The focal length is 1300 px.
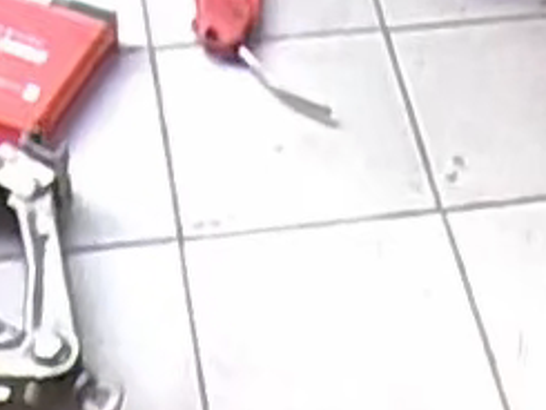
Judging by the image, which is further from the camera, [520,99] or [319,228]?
[520,99]

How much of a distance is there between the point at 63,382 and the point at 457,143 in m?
0.361

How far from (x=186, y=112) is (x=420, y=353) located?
0.256 meters

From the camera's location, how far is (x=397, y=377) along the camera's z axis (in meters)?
0.882

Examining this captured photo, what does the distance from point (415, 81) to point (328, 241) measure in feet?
0.572

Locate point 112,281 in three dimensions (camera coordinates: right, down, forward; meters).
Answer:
(-0.110, 0.053, 0.900)

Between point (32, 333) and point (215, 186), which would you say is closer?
point (32, 333)

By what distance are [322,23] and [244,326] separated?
0.293 meters

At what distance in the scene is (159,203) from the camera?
0.945m

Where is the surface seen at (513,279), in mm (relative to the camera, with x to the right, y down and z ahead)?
(173, 54, 931)

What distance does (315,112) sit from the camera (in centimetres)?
99.3

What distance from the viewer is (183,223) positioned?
0.943 metres

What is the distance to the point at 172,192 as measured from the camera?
949mm

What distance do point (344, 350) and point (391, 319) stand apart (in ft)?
0.128

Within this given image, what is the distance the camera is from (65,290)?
869 millimetres

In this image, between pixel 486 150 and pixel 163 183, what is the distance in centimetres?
24.8

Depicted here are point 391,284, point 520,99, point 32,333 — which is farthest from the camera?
point 520,99

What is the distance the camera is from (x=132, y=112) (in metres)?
0.975

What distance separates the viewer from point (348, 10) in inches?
42.16

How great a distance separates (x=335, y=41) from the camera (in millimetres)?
1055

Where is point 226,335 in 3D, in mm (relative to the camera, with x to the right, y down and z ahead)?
(-32, 88, 882)

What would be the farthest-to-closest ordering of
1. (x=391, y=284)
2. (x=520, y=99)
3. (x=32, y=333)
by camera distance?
(x=520, y=99) > (x=391, y=284) > (x=32, y=333)
